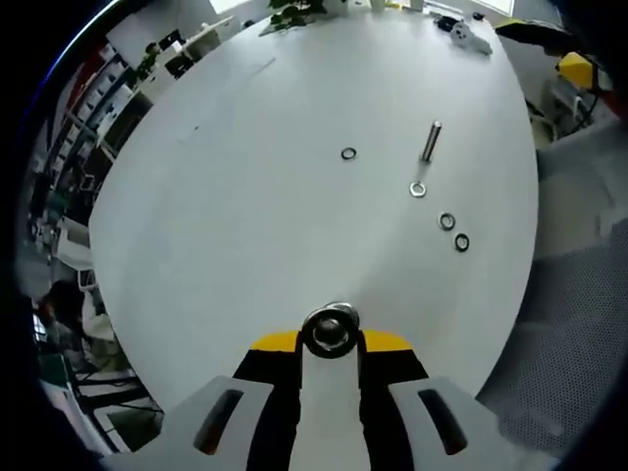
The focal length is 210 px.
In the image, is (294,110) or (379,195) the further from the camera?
(294,110)

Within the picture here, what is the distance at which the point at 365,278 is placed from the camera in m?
0.19

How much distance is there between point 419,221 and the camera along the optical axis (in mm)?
197

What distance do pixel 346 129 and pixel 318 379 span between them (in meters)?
0.29

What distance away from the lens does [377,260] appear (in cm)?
19.5

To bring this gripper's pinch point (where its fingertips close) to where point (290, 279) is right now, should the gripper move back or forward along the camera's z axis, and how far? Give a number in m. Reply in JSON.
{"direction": "forward", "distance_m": 0.081}

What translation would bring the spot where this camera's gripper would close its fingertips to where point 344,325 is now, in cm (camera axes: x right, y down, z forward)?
(1.4, 0.4, 0.1)

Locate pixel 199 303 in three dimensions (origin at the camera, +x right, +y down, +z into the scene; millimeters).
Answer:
(-160, 80, 218)

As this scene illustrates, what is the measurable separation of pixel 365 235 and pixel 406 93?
0.793 ft

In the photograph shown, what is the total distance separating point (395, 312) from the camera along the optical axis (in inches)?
7.05

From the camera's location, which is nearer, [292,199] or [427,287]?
[427,287]

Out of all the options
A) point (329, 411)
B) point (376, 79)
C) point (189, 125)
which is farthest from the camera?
point (189, 125)

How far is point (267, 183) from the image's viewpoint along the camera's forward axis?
0.792ft

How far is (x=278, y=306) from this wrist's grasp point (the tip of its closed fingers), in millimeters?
91

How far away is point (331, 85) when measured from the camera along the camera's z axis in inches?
10.86

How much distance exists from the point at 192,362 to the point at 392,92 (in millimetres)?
483

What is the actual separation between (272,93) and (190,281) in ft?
1.10

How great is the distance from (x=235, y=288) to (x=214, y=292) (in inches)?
1.27

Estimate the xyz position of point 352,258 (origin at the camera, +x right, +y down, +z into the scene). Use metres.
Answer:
(0.025, 0.018, 0.200)

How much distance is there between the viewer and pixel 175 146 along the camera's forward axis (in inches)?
12.70

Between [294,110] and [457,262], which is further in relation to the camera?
[294,110]

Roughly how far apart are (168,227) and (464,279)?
0.41m

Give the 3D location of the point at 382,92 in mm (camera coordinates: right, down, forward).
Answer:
(85, -226, 253)

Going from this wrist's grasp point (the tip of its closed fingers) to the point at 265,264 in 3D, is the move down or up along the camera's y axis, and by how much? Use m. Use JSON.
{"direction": "up", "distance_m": 0.024}

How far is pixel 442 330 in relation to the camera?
165mm

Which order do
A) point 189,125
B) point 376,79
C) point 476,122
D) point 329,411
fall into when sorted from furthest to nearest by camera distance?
point 189,125
point 376,79
point 476,122
point 329,411

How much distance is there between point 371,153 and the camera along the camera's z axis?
227 millimetres
